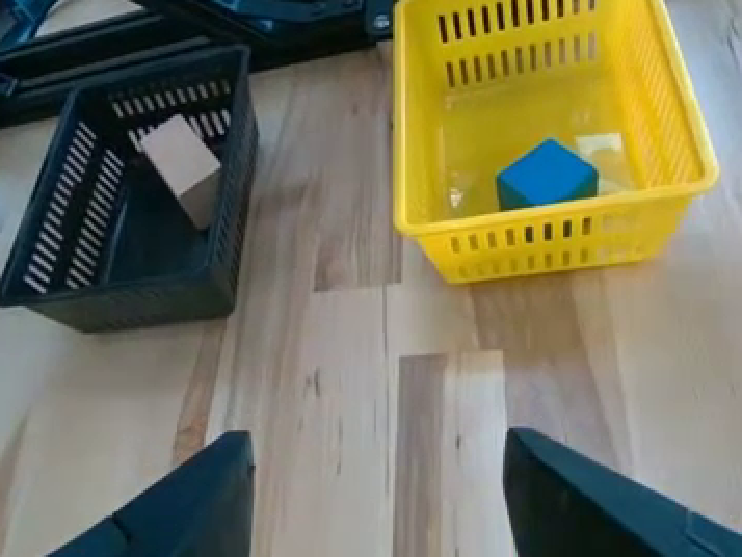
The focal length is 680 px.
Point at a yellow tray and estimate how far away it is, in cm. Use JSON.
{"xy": [560, 92], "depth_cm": 34.7}
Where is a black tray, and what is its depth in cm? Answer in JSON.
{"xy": [134, 206], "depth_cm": 40.4}
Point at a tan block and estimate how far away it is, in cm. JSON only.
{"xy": [181, 165], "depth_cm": 36.2}
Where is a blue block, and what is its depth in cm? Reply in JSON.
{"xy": [543, 175], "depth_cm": 28.4}
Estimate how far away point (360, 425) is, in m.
0.287
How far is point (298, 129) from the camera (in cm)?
39.8
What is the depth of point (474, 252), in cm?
27.7
